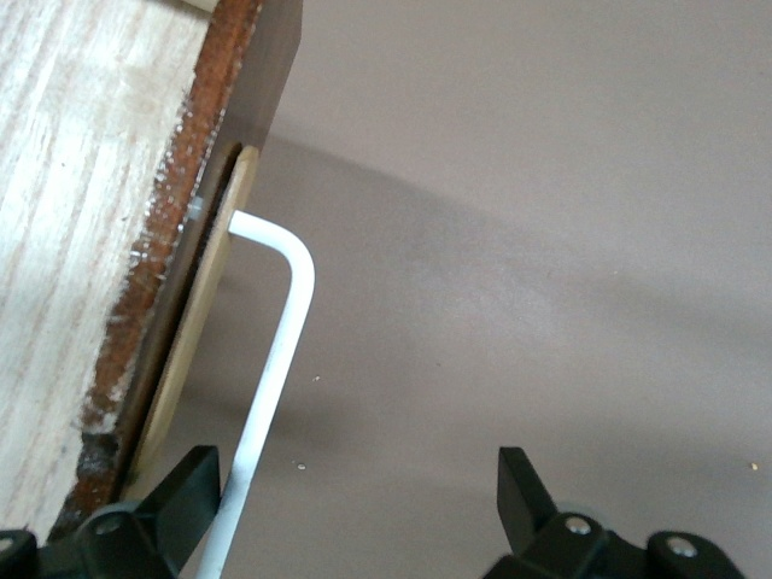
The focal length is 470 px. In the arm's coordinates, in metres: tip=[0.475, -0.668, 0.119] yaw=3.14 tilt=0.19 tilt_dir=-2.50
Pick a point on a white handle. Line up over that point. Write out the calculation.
White handle: at (272, 373)
Where the gripper would land: (342, 400)
Error right in the image ≈ -0.027 m
Error up in the image ≈ 0.039 m
Image right, in the arm's axes = (cos(yaw), sin(yaw)) = (cos(3.14), sin(3.14)) = (-1.000, 0.002)
Image up, in the arm's axes = (-sin(yaw), cos(yaw)) = (-0.002, -1.000)
Move = error right · image right + error up · image up = -0.027 · (-1.000, 0.002) + 0.039 · (-0.002, -1.000) = (0.027, -0.039) m
Target = tip + move = (0.475, -0.668) + (0.027, -0.039) = (0.502, -0.707) m
Distance to move = √(0.027² + (-0.039)²) = 0.047 m
Already lined up (within 0.02 m)? 0.047 ≥ 0.02, so no
